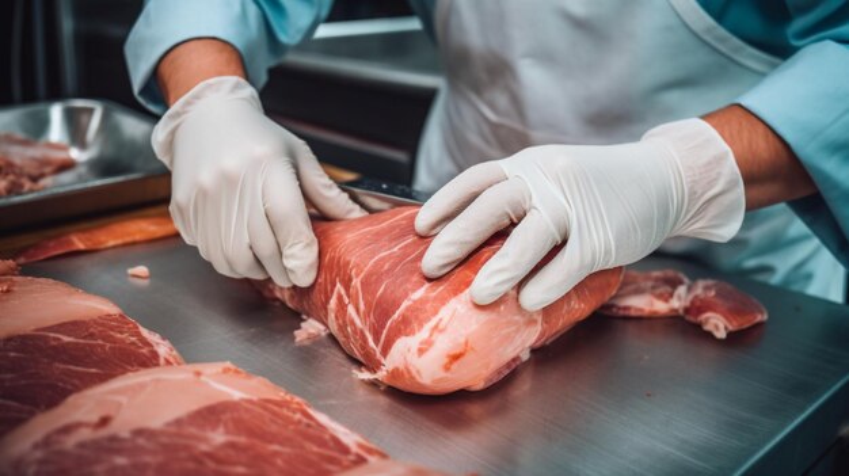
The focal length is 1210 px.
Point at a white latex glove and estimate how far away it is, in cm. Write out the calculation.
Position in the image: (583, 209)
Opposite edges: (426, 252), (738, 171)
Apparent size = √((738 − 426)² + (252 − 171)²) = 322 px
True size ≈ 21.2 cm
Distance = focal length × true size / apparent size = 1210 × 21.2 / 322 = 79.7 cm
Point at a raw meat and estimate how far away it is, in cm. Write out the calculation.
Position in the image: (425, 308)
Opposite edges: (262, 284), (558, 335)
Apparent size = √((558 − 262)² + (335 − 284)²) = 300 px
True size ≈ 19.6 cm
Distance = focal length × true size / apparent size = 1210 × 19.6 / 300 = 79.1 cm
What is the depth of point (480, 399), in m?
0.78
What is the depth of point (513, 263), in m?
0.76
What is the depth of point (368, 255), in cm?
82.7
